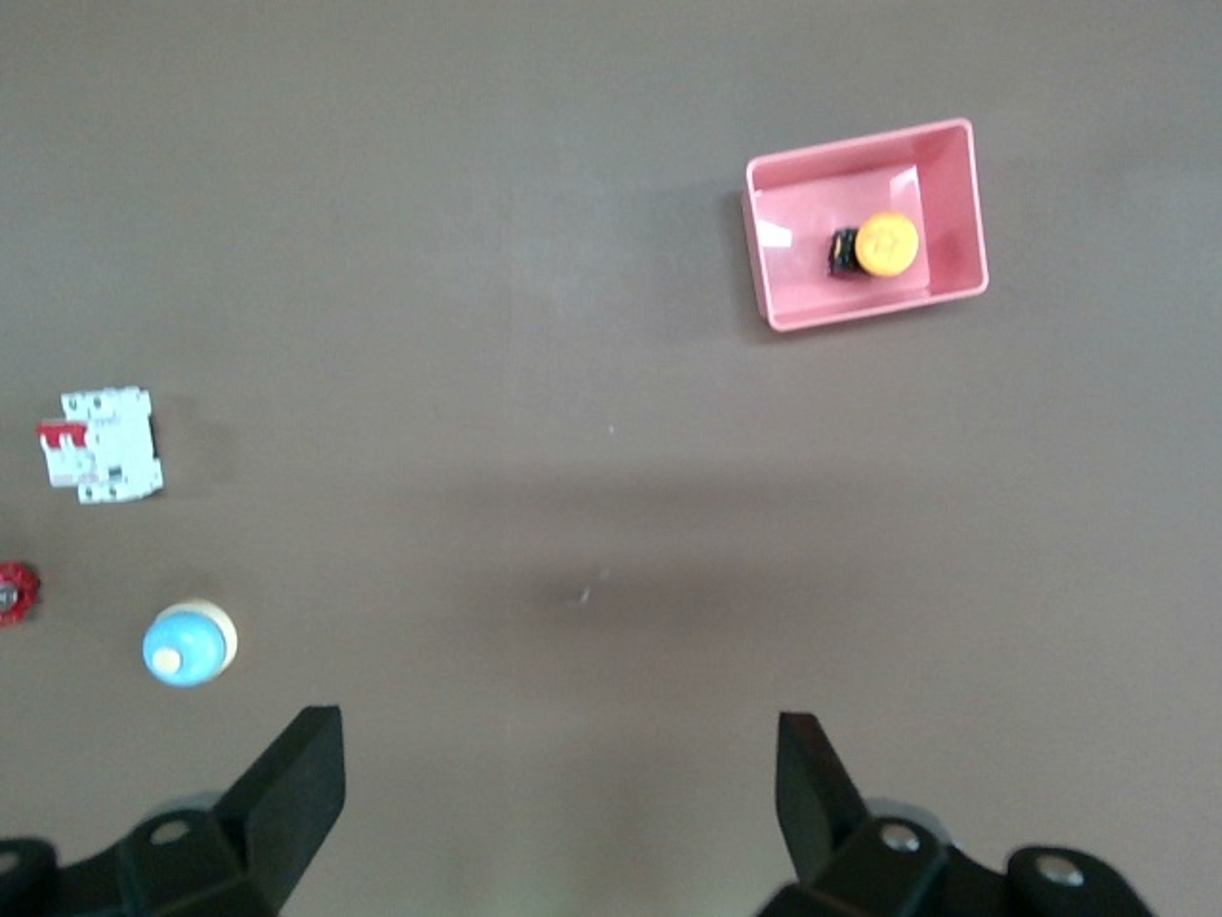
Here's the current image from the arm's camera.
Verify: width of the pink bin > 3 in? yes
